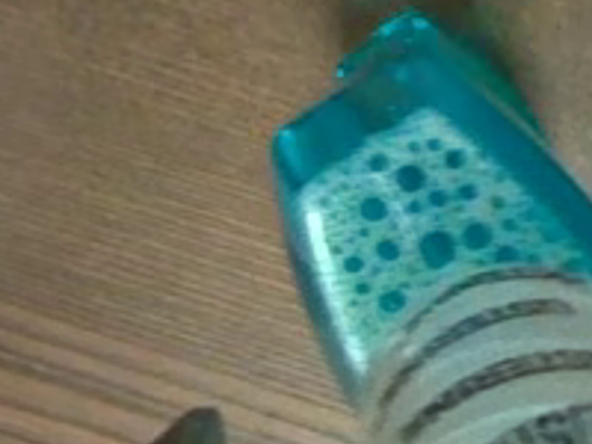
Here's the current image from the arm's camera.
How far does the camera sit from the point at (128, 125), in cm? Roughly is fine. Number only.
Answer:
25
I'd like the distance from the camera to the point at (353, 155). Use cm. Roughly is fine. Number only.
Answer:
11
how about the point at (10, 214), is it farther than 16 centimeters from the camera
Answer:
Yes
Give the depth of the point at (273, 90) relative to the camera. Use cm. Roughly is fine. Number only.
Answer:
24
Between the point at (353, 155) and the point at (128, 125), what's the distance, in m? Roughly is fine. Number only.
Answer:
0.15
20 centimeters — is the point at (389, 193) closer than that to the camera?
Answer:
Yes
